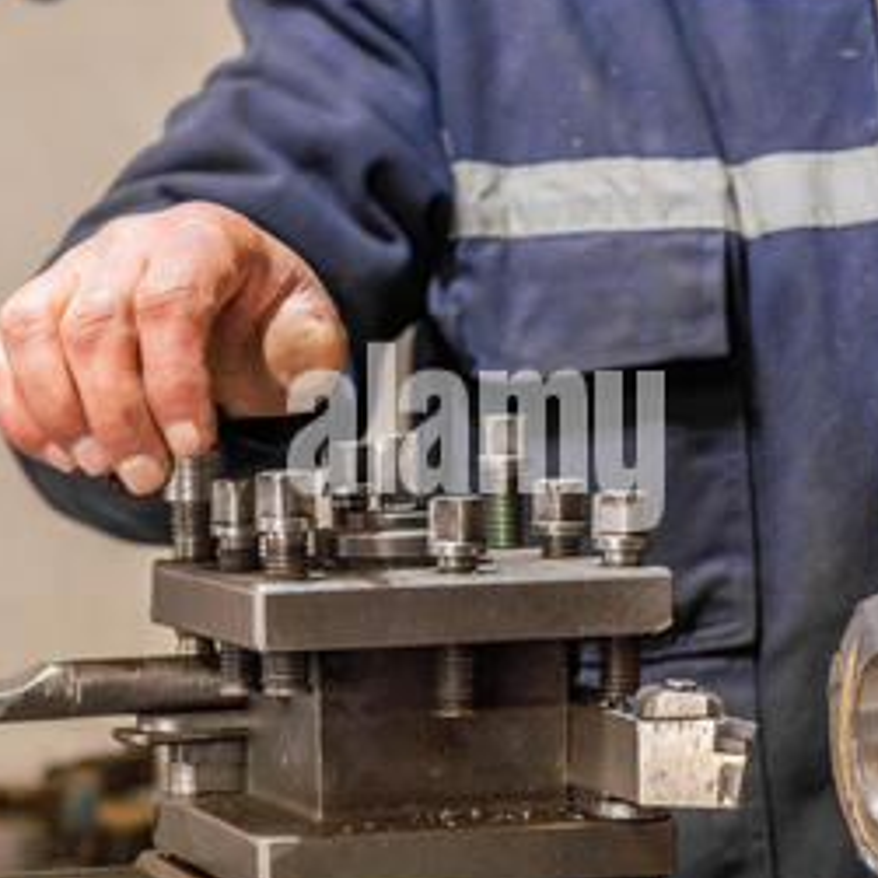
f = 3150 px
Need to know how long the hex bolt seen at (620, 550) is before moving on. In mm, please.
62 millimetres
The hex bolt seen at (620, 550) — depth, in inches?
36.7 inches
